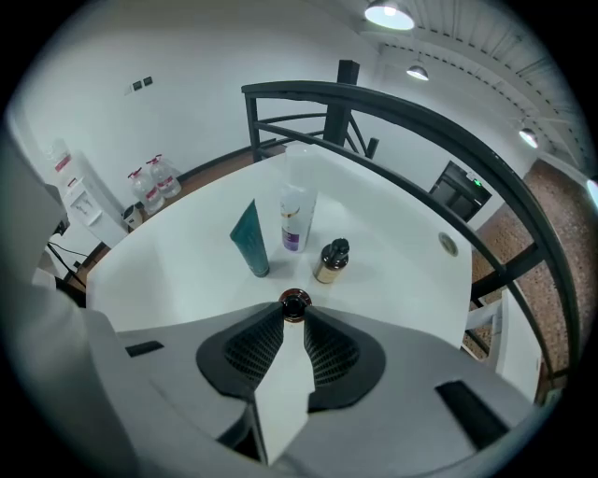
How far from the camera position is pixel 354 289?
0.179 meters

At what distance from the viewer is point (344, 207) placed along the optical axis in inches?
10.70

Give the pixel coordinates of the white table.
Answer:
[178,271]

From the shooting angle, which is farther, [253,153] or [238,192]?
[253,153]

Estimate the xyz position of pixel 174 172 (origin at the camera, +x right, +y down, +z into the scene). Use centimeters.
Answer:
(-168.6, -85.6, 149.1)

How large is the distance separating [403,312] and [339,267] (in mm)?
134

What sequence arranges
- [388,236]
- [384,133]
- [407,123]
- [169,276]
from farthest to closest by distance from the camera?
1. [384,133]
2. [407,123]
3. [388,236]
4. [169,276]

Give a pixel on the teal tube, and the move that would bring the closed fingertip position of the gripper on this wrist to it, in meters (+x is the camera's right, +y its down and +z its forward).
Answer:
(249, 240), offset (-0.033, -0.048, 0.009)

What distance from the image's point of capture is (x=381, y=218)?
26.0 centimetres

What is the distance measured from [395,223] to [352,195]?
110 mm

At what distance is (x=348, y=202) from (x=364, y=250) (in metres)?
0.116

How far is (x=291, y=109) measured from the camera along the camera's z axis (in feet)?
6.659

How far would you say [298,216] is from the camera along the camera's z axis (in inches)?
5.66

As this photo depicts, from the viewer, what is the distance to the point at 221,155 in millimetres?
1859

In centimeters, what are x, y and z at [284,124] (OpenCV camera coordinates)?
(-20.6, -192.8, 210.9)

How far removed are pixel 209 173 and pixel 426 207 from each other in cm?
233.0

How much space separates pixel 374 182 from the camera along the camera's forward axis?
0.339 m

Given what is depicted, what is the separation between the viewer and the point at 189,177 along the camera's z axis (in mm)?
1700

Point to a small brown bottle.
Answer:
(294, 303)

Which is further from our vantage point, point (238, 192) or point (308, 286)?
point (238, 192)
